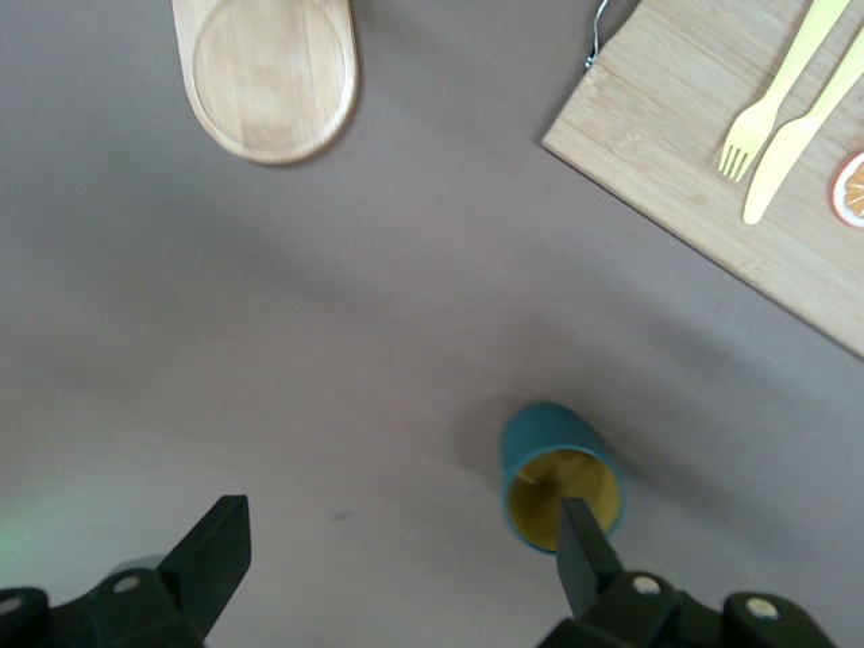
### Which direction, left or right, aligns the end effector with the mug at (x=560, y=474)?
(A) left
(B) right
(B)

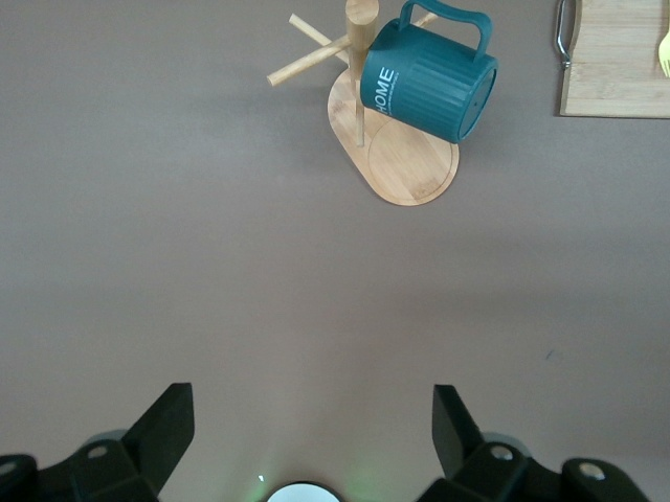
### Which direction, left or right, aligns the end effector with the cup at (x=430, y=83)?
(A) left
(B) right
(B)

